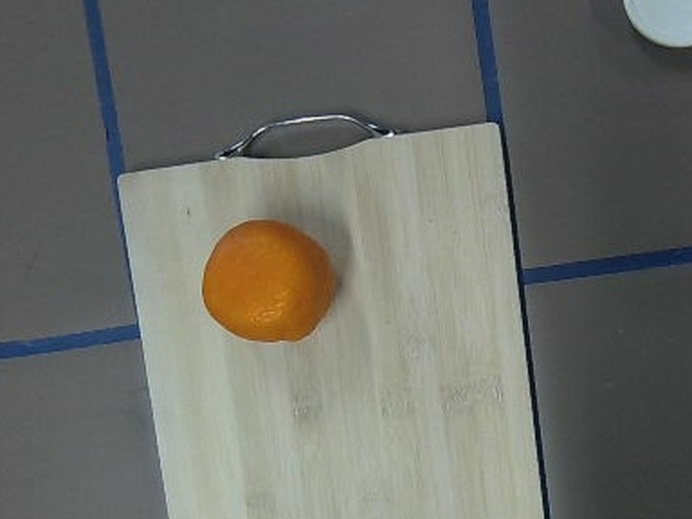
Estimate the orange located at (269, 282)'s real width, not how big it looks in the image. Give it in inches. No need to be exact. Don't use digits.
Three inches
